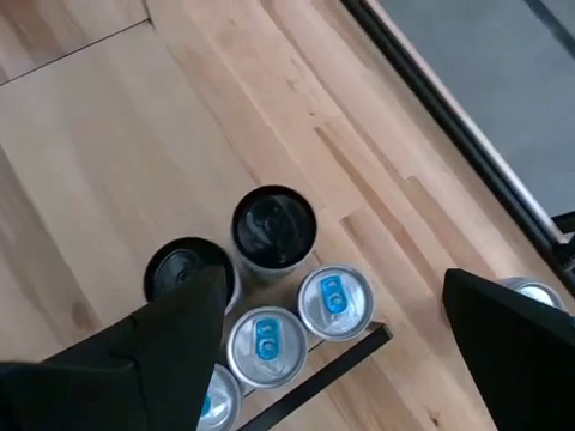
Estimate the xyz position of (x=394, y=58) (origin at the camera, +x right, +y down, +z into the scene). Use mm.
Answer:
(140, -205, 497)

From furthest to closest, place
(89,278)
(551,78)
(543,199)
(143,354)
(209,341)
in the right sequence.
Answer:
(551,78) > (543,199) > (89,278) > (209,341) > (143,354)

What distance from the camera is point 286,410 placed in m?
0.242

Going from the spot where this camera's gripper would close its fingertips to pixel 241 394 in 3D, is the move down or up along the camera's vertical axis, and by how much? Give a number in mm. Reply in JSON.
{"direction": "down", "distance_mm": 95}

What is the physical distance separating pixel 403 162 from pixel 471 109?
3.951ft

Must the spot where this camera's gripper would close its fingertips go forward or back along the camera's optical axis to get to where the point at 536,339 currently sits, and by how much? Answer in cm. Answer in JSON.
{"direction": "back", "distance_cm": 4.0}

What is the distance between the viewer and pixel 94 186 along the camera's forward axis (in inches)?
15.83

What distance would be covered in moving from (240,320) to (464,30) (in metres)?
1.730

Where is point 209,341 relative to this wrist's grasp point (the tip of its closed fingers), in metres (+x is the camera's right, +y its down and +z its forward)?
(-0.034, 0.011, -0.018)

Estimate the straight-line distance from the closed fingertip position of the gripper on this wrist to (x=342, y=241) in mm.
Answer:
345

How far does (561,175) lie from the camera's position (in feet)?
4.719

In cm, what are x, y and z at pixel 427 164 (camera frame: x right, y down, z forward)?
(17.5, -6.4, 47.8)

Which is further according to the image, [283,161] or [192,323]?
[283,161]

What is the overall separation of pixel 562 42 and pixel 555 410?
6.707 feet

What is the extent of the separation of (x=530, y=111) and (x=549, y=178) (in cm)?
28.4

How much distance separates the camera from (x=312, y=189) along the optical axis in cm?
46.2

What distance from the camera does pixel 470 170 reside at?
0.480 m

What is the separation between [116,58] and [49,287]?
10.16 inches

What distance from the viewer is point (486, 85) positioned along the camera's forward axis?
1509 mm

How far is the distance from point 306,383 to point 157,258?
121mm

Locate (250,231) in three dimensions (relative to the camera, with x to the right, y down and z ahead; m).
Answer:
(-0.023, 0.010, 0.247)

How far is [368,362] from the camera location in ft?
1.386

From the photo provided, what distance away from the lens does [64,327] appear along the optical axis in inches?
16.23

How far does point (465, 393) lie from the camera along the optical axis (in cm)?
42.1

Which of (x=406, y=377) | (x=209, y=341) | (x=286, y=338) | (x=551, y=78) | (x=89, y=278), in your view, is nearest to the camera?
(x=209, y=341)

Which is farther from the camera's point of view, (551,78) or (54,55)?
(551,78)
